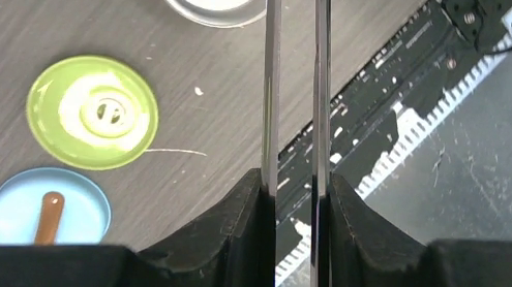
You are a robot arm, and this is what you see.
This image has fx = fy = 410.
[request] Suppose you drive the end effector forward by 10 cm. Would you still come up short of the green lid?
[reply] yes
